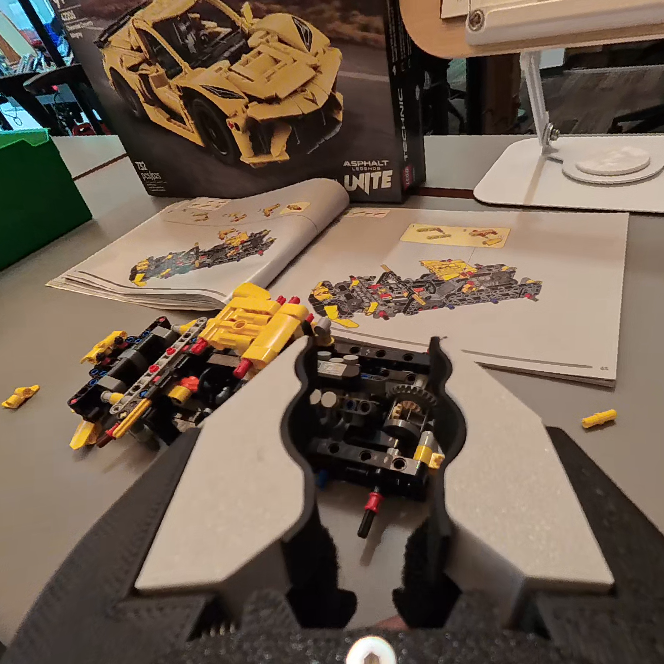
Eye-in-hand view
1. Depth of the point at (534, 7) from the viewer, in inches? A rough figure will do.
11 in
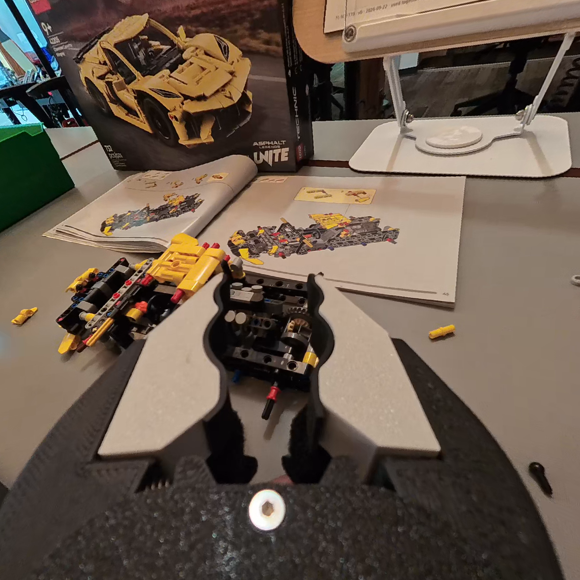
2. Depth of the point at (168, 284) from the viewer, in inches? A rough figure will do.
9 in
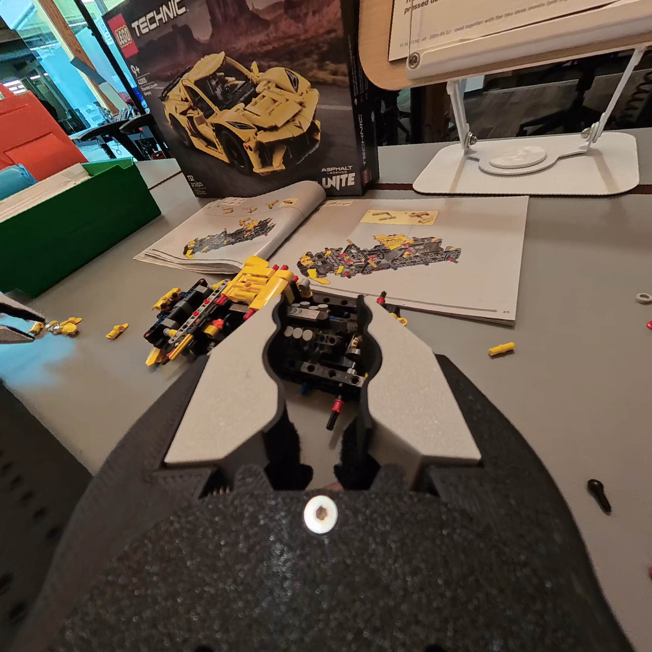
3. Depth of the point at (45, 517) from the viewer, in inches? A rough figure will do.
6 in
